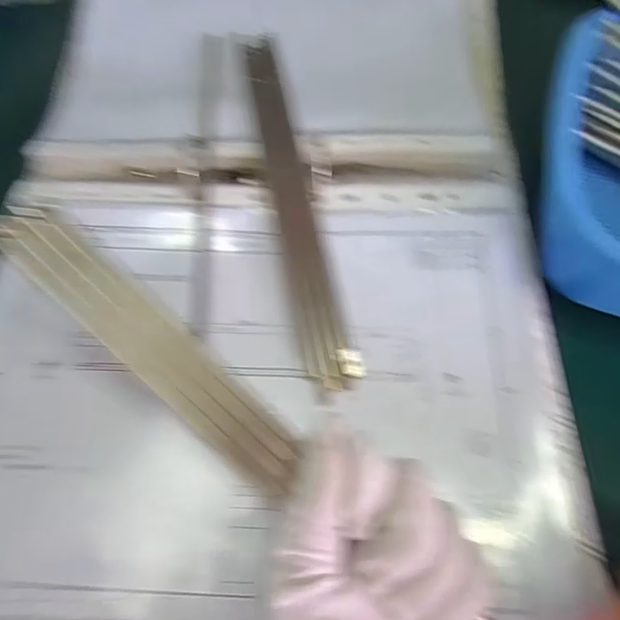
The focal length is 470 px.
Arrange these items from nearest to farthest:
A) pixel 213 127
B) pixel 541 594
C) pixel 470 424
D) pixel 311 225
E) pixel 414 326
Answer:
pixel 541 594, pixel 470 424, pixel 414 326, pixel 311 225, pixel 213 127

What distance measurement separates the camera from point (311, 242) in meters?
0.274

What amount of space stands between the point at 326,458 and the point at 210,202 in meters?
0.185

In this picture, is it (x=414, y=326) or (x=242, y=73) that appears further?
(x=242, y=73)

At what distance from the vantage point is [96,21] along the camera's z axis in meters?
0.356

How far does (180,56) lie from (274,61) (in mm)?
72

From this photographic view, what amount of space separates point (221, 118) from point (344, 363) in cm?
19.5

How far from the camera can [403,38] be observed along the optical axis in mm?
371

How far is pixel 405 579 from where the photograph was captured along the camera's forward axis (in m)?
0.159

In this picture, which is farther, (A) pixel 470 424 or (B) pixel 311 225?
(B) pixel 311 225

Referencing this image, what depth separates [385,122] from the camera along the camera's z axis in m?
0.392

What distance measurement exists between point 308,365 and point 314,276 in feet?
0.174

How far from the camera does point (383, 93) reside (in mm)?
386

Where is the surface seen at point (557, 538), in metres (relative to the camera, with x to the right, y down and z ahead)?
(0.109, 0.100, 0.206)

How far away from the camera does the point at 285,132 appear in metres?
0.307

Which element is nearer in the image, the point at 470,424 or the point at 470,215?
the point at 470,424

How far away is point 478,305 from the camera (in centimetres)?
25.6

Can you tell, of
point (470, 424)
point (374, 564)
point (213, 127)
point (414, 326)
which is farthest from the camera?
point (213, 127)

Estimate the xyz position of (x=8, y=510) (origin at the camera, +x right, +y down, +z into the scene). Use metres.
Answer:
(-0.151, 0.101, 0.235)

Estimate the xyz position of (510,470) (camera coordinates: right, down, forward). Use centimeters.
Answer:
(9.4, 7.5, 22.0)

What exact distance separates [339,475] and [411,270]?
0.141 metres

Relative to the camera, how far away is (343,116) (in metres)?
0.394

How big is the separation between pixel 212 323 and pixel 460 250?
14.7cm
